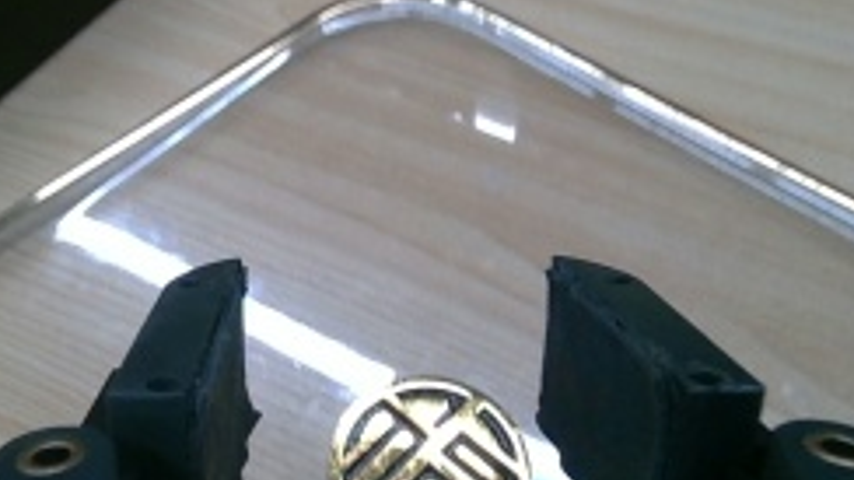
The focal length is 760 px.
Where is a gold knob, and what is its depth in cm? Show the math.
Location: (425, 474)
Edges: (330, 474), (530, 474)
Size in the image = 530 - 330 = 200 px
Real size ~ 3.6 cm
Distance from the camera = focal length * real size / size in the image = 760 * 3.6 / 200 = 13.7 cm
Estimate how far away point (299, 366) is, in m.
0.17
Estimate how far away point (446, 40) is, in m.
0.23
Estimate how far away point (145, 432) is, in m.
0.07
